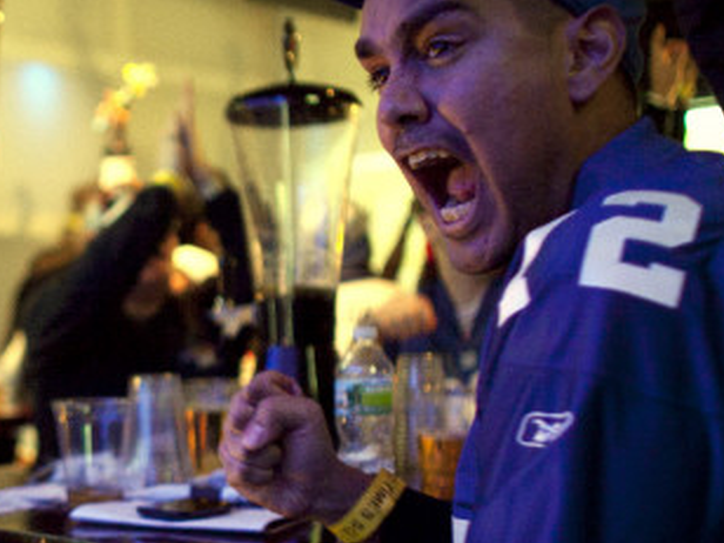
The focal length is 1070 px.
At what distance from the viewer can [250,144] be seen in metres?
1.57

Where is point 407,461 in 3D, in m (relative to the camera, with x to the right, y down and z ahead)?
(0.06, 0.26, 1.49)

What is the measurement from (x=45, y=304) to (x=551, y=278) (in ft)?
6.88

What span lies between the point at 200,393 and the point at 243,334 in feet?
0.68

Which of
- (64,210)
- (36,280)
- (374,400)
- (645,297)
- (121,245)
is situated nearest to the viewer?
(645,297)

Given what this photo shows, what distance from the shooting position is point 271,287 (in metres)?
1.53

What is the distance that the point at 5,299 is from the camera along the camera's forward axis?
555cm

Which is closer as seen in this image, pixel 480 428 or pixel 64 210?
pixel 480 428

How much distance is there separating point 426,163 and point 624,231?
1.05 feet

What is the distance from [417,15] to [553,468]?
0.46 metres

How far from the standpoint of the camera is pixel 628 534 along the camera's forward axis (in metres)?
0.67

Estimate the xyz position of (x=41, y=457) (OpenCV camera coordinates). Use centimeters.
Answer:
(-74, 43, 242)

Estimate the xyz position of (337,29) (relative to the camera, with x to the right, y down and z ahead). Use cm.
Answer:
(-6, -53, 239)

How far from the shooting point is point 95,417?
1.60 m

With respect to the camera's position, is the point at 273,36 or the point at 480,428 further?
the point at 273,36

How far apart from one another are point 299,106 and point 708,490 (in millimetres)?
971

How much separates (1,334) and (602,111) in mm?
5037

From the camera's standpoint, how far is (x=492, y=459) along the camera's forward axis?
29.3 inches

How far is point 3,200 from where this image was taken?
5.58m

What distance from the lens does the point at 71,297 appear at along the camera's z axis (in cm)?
257

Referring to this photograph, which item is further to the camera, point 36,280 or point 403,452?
point 36,280

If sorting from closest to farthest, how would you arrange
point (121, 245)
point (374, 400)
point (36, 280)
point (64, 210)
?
point (374, 400)
point (121, 245)
point (36, 280)
point (64, 210)

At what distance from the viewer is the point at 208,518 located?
128 centimetres
